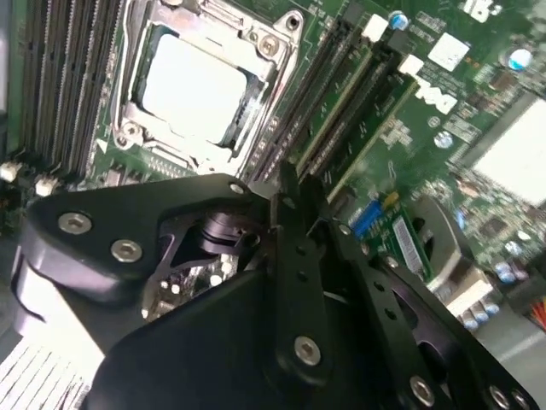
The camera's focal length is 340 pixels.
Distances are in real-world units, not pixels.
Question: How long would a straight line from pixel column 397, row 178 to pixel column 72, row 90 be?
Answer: about 0.176 m

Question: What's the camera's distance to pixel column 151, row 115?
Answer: about 0.170 m

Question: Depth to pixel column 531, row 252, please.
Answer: about 0.201 m

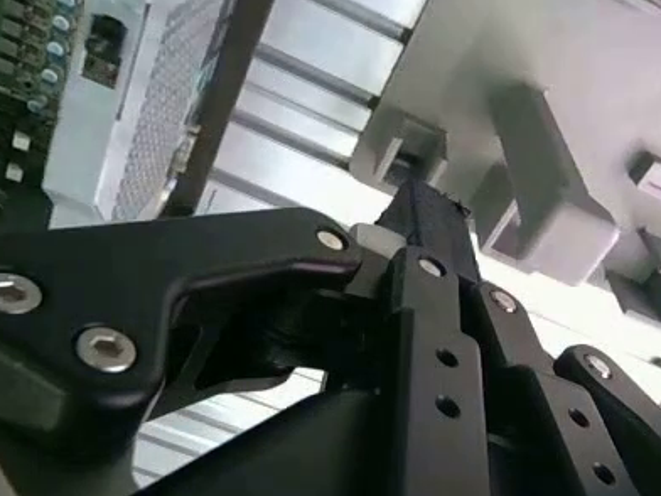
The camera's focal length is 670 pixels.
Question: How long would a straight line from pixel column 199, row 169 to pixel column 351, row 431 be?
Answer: about 0.305 m

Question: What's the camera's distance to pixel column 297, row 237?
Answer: about 0.110 m

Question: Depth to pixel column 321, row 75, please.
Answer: about 0.358 m

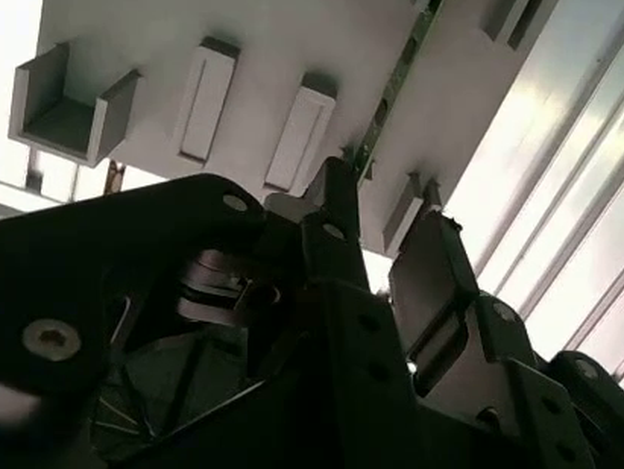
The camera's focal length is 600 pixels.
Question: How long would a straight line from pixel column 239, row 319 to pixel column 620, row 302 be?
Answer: about 0.294 m

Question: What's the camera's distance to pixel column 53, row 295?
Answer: about 0.075 m

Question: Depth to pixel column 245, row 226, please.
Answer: about 0.107 m

